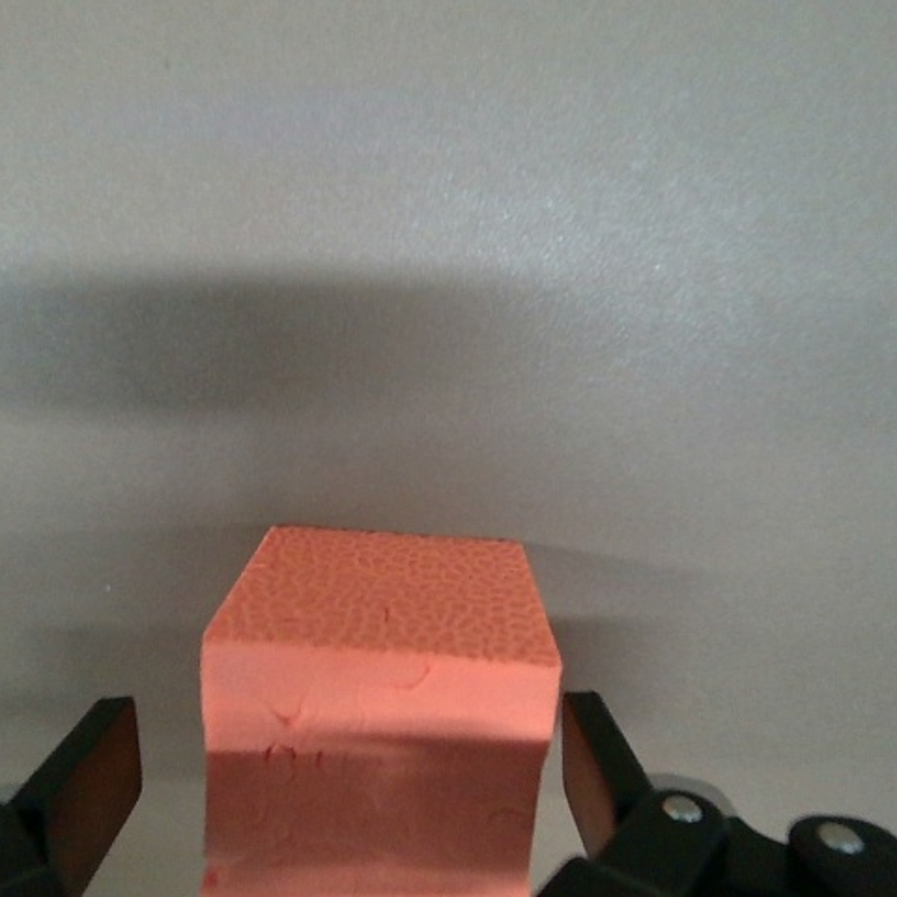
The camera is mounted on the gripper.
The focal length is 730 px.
<question>From the wrist cam's point of view, where is the block relative to the gripper's aim, horizontally and vertically, in centimeters?</question>
<answer>right: 0.7 centimetres / up: 2.9 centimetres</answer>
